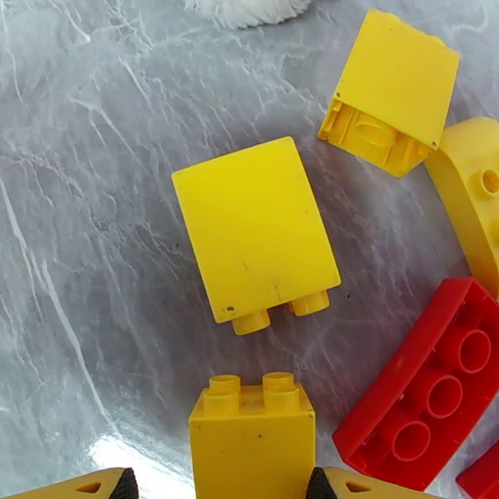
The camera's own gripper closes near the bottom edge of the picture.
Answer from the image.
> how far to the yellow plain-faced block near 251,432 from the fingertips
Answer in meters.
0.015 m
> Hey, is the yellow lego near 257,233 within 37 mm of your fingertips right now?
Nope
